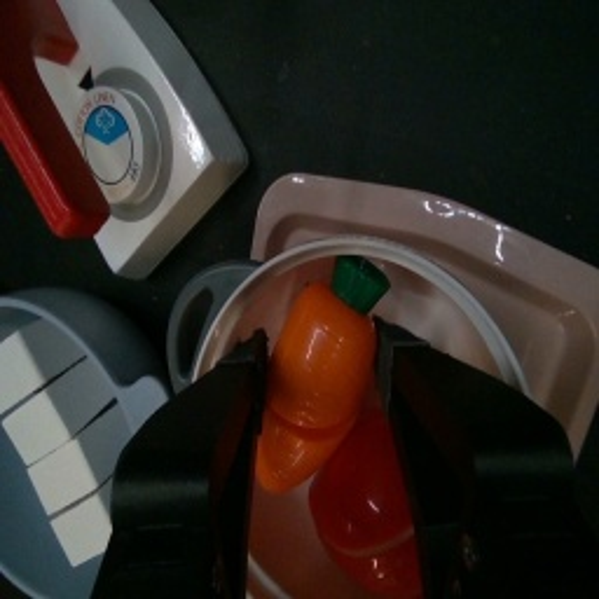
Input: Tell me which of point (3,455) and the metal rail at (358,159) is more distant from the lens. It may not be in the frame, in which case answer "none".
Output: none
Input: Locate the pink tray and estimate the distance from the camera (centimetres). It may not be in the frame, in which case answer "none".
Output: (504,281), 15.5 cm
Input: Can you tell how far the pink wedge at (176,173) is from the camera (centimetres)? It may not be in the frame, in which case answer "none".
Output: none
